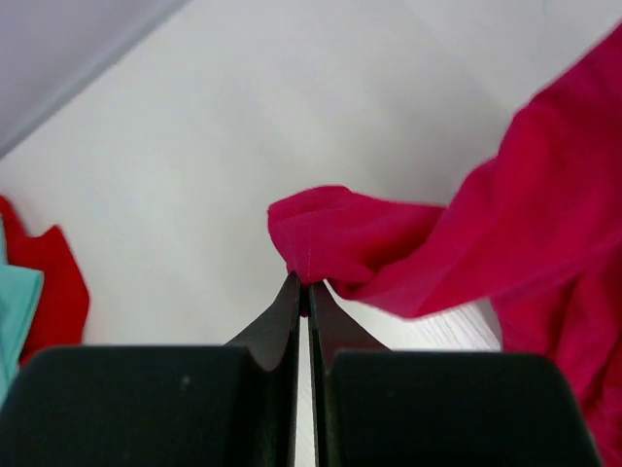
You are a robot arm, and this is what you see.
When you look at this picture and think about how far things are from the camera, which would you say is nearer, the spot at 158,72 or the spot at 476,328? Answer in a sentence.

That would be the spot at 476,328.

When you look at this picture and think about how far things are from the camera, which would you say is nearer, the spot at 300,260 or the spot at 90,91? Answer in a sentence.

That would be the spot at 300,260.

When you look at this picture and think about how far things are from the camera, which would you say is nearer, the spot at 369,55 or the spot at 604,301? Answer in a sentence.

That would be the spot at 604,301.

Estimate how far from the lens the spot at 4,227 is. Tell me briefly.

Somewhere near 42 centimetres.

